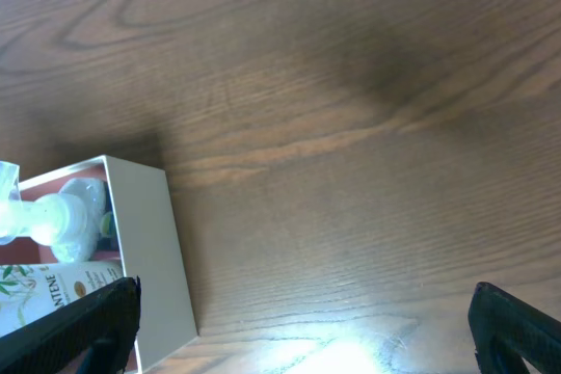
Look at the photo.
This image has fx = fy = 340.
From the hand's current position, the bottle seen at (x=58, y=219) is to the left.
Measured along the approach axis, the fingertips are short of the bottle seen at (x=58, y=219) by 0.152 m.
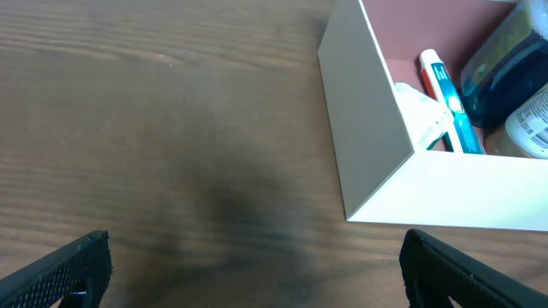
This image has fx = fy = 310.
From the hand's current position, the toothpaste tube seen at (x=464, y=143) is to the right.
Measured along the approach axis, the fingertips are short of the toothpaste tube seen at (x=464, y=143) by 0.156 m.
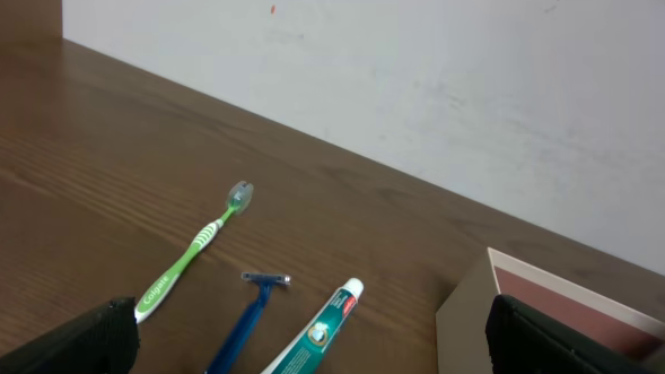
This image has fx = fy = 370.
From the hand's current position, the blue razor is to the left.
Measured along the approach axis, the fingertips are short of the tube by 0.100 m.
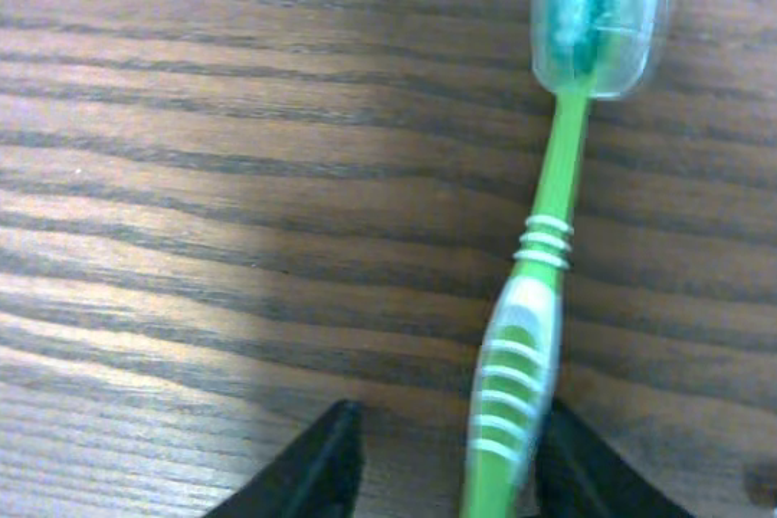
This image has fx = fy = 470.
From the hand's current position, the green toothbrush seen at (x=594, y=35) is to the right.
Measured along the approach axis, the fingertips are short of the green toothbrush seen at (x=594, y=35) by 0.035 m.
